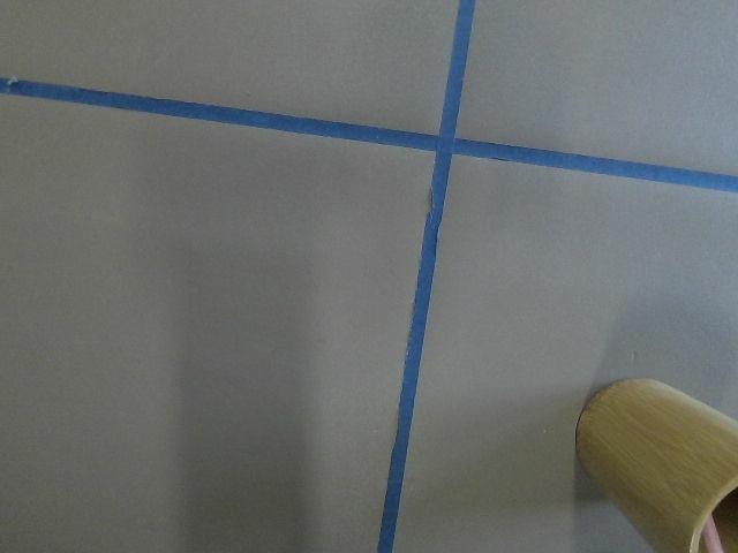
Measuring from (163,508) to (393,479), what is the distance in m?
0.160

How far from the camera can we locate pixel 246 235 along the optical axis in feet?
1.153

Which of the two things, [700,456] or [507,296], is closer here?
[700,456]

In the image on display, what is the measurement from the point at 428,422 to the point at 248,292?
149mm

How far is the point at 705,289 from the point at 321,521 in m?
0.300

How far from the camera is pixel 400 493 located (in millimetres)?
363

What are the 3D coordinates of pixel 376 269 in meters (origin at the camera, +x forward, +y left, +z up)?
(0.352, -0.004, 0.004)

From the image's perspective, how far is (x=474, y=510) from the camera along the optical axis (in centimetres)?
36.3

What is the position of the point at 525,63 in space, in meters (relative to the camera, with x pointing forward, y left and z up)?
(0.341, -0.099, 0.135)

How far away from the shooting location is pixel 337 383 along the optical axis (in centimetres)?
35.8

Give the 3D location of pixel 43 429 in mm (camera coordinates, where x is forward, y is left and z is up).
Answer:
(363, 223, -105)

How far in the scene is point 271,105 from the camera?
1.133 feet

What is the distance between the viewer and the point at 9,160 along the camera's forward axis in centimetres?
35.0

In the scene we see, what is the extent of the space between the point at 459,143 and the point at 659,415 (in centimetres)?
20.0

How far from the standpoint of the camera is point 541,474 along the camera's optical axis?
361 millimetres

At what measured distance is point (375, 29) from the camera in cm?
34.1

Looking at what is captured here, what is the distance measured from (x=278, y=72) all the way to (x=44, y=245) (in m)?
0.193

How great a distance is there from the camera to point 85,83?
346 mm

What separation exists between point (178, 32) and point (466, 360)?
0.933 feet

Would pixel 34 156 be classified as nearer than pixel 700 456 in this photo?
No
